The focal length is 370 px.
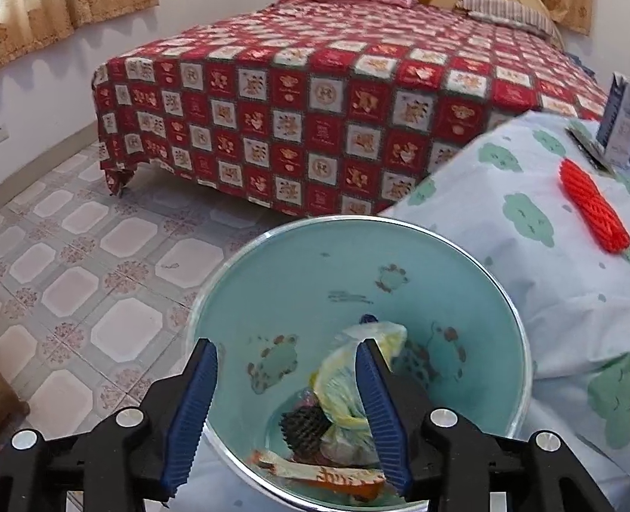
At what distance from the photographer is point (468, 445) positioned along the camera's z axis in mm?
66

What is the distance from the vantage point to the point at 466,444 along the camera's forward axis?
6.6 centimetres

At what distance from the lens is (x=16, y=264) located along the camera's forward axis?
1.086m

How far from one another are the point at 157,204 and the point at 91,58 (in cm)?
117.5

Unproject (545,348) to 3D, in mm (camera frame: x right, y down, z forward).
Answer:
(160, 63, 213)

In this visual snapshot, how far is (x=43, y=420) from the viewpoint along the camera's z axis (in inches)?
26.85

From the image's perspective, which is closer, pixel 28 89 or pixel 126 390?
pixel 126 390

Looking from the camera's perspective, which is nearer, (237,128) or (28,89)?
(237,128)

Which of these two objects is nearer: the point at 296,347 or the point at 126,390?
the point at 296,347

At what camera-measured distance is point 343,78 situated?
0.711 meters

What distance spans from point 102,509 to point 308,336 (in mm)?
326

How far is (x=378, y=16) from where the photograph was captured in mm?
1362

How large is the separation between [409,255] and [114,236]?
1.208m

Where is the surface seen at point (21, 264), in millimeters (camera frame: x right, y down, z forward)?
(-1124, 32, 1087)

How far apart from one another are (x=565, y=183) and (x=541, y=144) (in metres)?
0.111

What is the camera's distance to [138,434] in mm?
66

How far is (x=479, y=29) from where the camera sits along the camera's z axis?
134.7 centimetres

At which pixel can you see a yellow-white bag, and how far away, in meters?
(345,385), 0.279 meters
